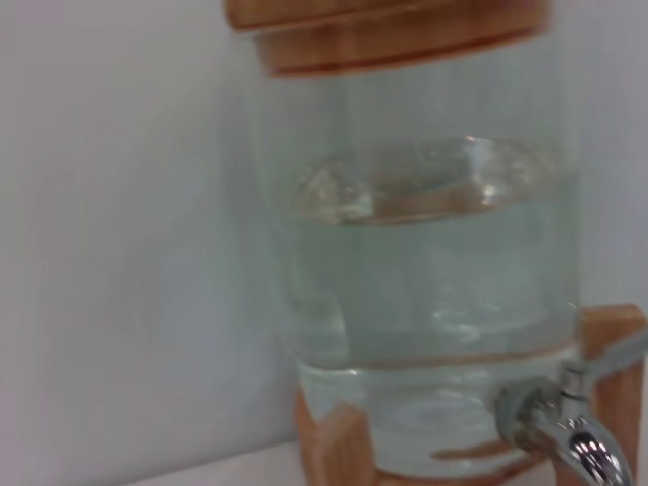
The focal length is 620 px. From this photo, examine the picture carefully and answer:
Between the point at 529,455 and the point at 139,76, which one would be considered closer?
the point at 529,455

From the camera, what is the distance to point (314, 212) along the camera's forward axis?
0.271 m

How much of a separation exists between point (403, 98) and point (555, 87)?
232 millimetres

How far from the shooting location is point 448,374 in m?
0.280

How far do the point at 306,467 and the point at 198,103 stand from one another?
0.234 meters

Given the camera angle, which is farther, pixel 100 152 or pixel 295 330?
pixel 100 152

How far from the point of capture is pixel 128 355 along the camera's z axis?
438mm

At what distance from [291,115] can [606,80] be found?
0.279 metres

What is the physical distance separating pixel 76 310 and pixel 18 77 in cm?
15.4

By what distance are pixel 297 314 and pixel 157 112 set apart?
0.168m

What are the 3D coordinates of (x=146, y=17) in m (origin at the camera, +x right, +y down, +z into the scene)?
(-0.102, -0.136, 0.371)

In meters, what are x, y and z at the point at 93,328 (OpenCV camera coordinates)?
(-0.154, 0.057, 0.429)

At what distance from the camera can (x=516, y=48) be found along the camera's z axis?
23.7cm

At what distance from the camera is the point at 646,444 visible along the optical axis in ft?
1.365

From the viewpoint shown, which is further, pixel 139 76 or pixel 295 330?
pixel 139 76

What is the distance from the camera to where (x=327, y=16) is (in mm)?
221

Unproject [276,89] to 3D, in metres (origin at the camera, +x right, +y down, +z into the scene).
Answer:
(-0.018, -0.071, 0.278)

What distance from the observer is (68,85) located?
0.379 m

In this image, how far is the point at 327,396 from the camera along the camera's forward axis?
302 mm

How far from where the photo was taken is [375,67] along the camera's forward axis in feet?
0.753

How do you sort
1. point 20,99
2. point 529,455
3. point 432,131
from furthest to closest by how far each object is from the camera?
point 20,99 → point 529,455 → point 432,131

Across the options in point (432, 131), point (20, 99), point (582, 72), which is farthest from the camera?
point (582, 72)
